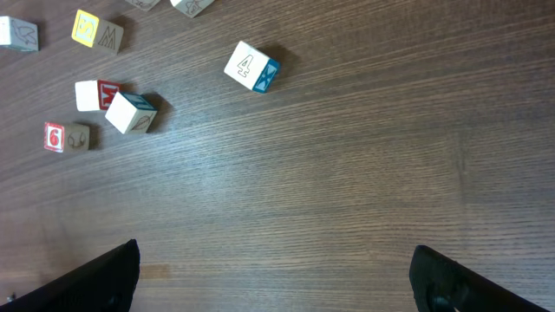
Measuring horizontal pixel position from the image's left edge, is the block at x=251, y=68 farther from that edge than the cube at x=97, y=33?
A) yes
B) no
A)
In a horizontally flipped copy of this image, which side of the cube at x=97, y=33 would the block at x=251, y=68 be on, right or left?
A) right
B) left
B)
